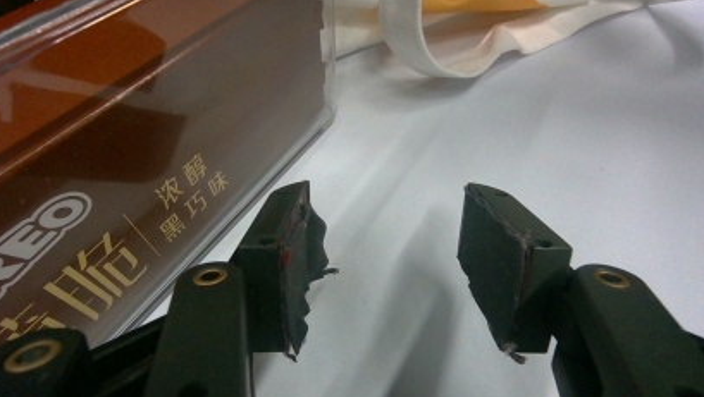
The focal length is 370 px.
The distance between the lens and the brown Oreo box near column 116, row 157 is 8cm.
The photo places point column 308, row 332 at a depth of 11cm.
Judging by eye, point column 458, row 172 is 14cm from the camera.
Taking depth into account, the brown Oreo box near column 116, row 157 and point column 290, row 232 are 4cm apart.
Out of point column 696, row 116 and point column 129, row 172, the one further from the camera is point column 696, row 116.
Point column 290, row 232 has a depth from the camera of 8cm.
Looking through the camera, point column 109, row 112 is about 7cm away.
The scene depth at point column 11, row 296 is 7cm.
